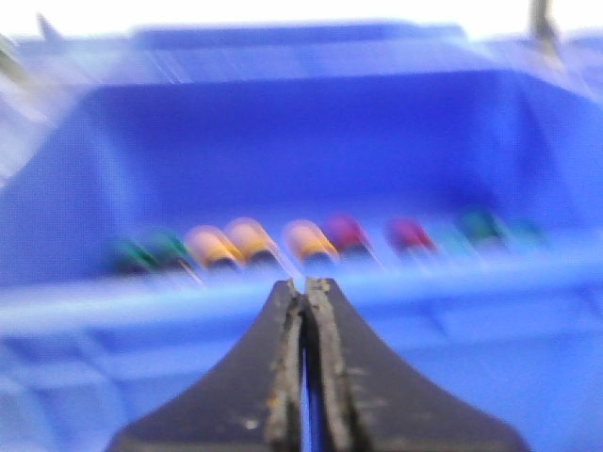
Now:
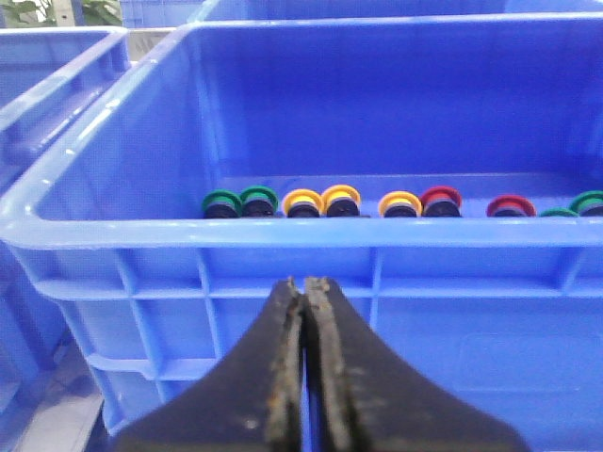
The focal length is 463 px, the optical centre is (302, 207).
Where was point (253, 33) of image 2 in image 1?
[157, 91]
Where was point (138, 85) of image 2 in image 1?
[29, 151]
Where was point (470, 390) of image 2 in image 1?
hidden
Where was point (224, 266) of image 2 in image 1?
[115, 338]
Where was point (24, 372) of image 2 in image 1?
out of view
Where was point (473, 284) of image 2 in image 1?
hidden
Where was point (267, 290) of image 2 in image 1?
[162, 359]
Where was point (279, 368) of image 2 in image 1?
on the gripper
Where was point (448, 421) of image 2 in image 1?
on the gripper
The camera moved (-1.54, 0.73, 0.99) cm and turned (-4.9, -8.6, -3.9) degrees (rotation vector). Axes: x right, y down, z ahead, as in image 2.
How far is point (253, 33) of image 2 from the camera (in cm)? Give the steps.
Match in image 1: (157, 91)
Lens distortion: small
Corrected for the turn = (157, 91) rotated by (4.9, 8.6, 3.9) degrees = (237, 45)
Parallax in x = 237 - 253 = -16 px
Pixels from centre = 237 - 302 = -65 px
Depth = (focal length × move right - pixels from centre × move ahead) / parallax = (463 × (-1.54) - (-65) × 0.99) / (-16) = (-713.02 - (-64.35)) / (-16) = -648.67 / (-16) = 40.5 cm
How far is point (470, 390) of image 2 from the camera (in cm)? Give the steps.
Match in image 1: hidden, so can't triangulate
Estimated depth ≈ 21.9 cm
